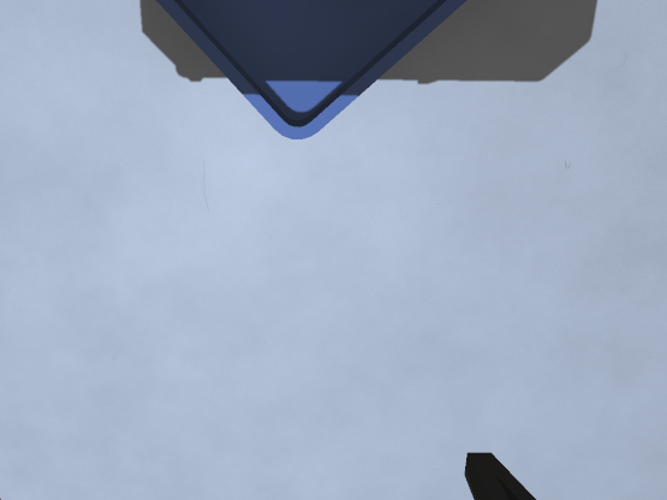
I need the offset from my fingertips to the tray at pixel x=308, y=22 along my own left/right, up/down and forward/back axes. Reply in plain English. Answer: 2.9 cm to the right, 7.2 cm up and 19.8 cm forward, relative to the hand.
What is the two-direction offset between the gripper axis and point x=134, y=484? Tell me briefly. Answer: Shift it 7.5 cm to the left and 20.6 cm down.
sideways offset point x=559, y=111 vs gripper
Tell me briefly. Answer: Probably 15.1 cm to the right.
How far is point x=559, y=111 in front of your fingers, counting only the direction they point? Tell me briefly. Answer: That'd be 19.6 cm.
